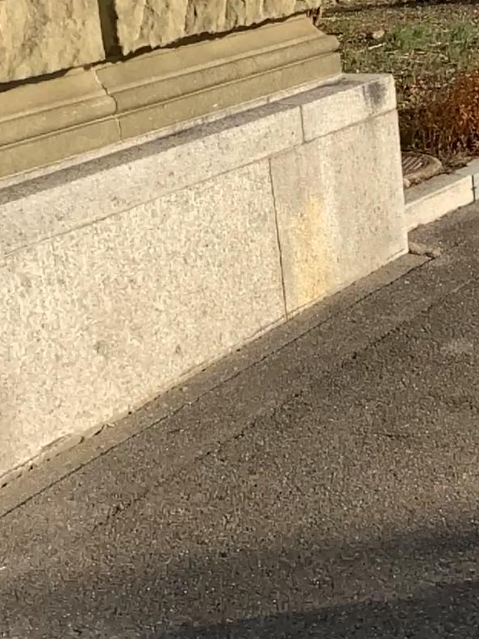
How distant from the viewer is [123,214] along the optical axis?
12.1ft

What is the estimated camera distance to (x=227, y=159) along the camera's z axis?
399 cm

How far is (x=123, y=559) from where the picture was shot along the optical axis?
3.01 meters

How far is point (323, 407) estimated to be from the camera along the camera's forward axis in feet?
12.0

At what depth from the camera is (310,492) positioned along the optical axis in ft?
10.5

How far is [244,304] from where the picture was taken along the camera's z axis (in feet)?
13.8

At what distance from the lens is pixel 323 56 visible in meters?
4.51
